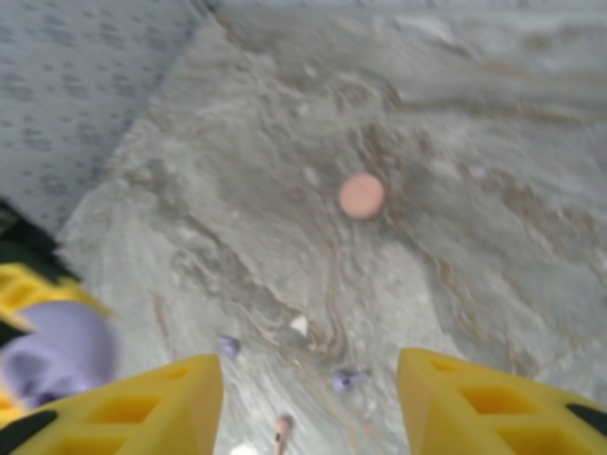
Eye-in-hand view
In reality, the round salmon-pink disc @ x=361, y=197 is 49 millimeters wide.
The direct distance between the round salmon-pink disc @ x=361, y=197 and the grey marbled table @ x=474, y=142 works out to 128 millimeters.
